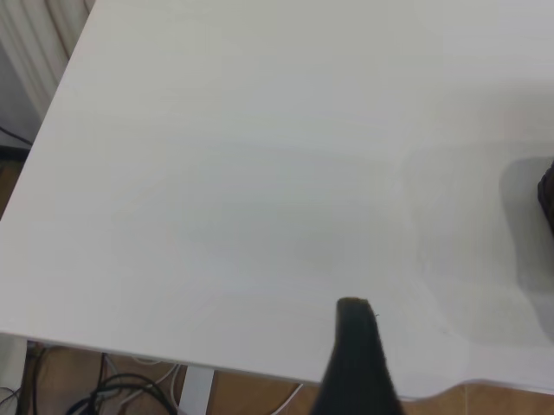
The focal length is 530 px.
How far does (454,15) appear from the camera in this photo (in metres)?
0.66

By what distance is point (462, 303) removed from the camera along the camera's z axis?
1.597 feet

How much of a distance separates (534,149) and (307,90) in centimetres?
25.1

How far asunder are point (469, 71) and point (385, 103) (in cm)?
11.2

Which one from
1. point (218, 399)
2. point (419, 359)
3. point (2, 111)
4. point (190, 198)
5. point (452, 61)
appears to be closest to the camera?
point (419, 359)

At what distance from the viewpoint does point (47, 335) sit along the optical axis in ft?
1.51

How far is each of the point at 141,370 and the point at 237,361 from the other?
3.777 ft

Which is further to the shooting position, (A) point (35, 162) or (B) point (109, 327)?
(A) point (35, 162)

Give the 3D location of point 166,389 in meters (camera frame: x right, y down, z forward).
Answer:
(-0.321, 0.487, 1.477)

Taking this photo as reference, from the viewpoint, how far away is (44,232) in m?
0.50

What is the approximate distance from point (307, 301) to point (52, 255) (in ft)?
0.79

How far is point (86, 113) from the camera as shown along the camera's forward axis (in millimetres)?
568

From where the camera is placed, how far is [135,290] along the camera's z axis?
1.578ft

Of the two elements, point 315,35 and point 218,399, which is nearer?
point 315,35

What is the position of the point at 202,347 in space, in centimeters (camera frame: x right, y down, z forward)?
(-6.9, 11.6, 46.0)

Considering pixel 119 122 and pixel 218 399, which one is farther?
pixel 218 399

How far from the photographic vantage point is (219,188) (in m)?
0.53

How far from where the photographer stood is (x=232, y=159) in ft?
1.80

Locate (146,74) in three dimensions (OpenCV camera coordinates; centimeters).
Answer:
(-15.2, -15.6, 59.5)

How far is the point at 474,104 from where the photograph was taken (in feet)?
1.95

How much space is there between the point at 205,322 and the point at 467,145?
0.33m

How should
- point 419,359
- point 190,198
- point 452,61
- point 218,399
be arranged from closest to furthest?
point 419,359 → point 190,198 → point 452,61 → point 218,399

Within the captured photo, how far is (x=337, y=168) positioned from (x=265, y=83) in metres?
0.13
